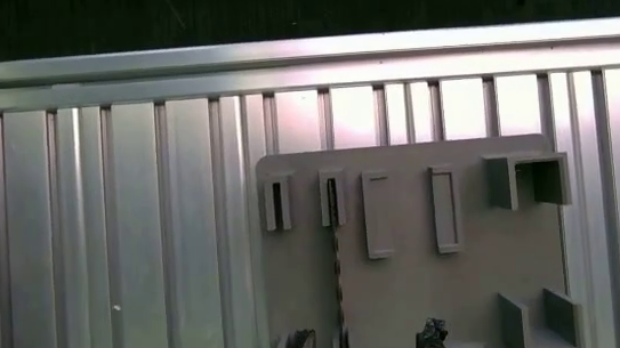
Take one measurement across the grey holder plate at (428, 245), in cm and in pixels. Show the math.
Real size ≈ 20.8 cm
Edges: (266, 292), (563, 268)
Size in the image = √((563 − 266)² + (292 − 268)²) = 298 px
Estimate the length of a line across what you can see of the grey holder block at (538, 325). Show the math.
Real size ≈ 4.9 cm
Edges: (502, 329), (581, 322)
Size in the image = √((581 − 502)² + (329 − 322)²) = 79 px
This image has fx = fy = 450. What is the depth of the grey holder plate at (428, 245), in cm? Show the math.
Distance = focal length × real size / size in the image = 450 × 20.8 / 298 = 31.4 cm
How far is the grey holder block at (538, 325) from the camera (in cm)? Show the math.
Distance = focal length × real size / size in the image = 450 × 4.9 / 79 = 27.9 cm
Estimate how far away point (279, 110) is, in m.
0.32
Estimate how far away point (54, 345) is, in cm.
31.8
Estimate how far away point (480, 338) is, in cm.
31.2
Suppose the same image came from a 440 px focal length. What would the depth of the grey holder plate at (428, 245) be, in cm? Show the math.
Distance = focal length × real size / size in the image = 440 × 20.8 / 298 = 30.7 cm
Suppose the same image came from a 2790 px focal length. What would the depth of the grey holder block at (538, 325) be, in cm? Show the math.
Distance = focal length × real size / size in the image = 2790 × 4.9 / 79 = 173.1 cm
